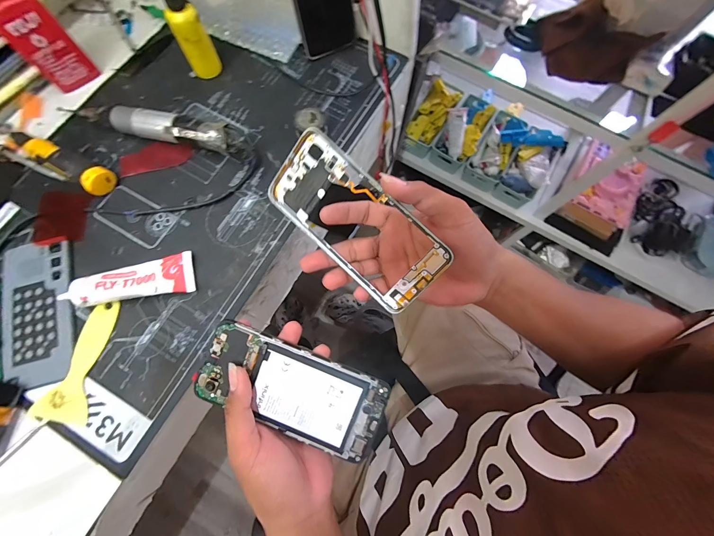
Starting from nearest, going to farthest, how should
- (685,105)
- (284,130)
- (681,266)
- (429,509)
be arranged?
(429,509) → (284,130) → (685,105) → (681,266)

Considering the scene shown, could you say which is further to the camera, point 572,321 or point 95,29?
point 95,29

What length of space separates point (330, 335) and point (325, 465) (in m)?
0.798

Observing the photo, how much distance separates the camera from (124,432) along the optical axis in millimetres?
299

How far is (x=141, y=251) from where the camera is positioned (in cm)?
34.9

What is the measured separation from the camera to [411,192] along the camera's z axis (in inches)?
9.44

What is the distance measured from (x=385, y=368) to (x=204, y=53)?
550 mm

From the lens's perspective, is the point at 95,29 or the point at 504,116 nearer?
the point at 95,29

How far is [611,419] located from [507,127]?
0.914 m

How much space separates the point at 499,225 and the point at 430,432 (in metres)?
0.979

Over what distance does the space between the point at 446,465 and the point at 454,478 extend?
0.063 ft

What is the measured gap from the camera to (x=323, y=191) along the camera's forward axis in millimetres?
269

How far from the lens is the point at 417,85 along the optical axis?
0.668 meters

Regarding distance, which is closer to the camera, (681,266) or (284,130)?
(284,130)

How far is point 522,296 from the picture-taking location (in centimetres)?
28.0

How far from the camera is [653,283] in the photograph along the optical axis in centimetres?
85.9

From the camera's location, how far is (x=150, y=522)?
953mm

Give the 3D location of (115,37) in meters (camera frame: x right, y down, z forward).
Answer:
(-0.339, -0.323, 0.427)

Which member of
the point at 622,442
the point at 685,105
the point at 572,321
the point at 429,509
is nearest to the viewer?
the point at 622,442

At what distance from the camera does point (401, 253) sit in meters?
0.289

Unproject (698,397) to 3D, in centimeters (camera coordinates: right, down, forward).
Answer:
(20.6, 7.8, 18.4)

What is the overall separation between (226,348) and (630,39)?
892 mm

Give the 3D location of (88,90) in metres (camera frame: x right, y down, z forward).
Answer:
(-0.354, -0.234, 0.401)
